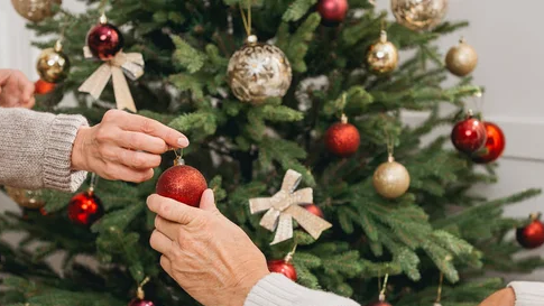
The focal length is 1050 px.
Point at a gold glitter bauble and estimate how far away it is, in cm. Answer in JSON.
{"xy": [258, 72], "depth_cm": 145.0}
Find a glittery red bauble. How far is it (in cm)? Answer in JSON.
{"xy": [182, 184], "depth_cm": 113.1}
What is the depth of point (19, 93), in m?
1.59
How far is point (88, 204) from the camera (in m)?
1.56
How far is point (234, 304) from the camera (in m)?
1.17
